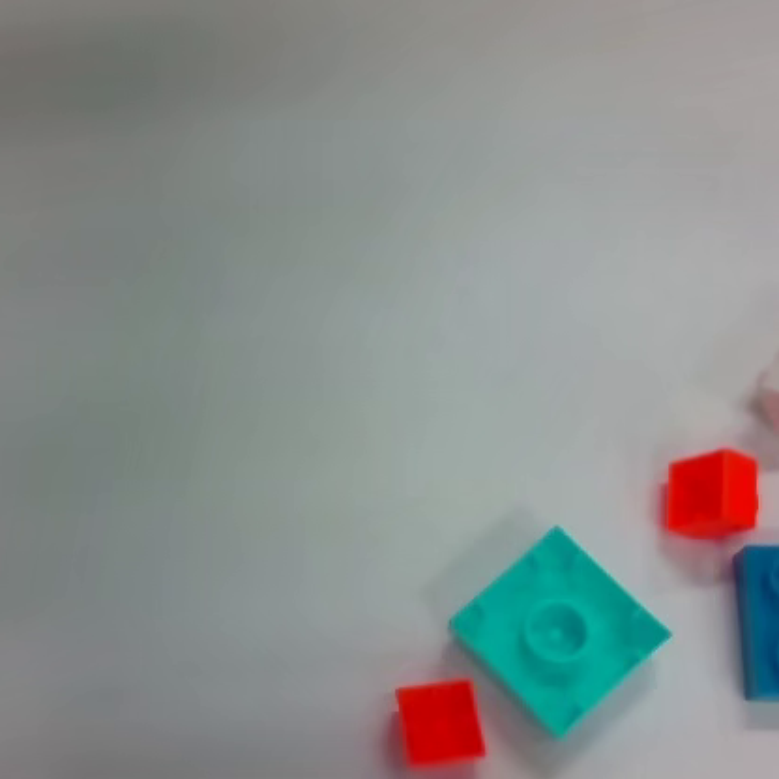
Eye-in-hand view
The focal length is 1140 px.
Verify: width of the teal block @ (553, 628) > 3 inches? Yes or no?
No.
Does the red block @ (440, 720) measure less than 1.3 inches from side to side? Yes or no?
Yes.
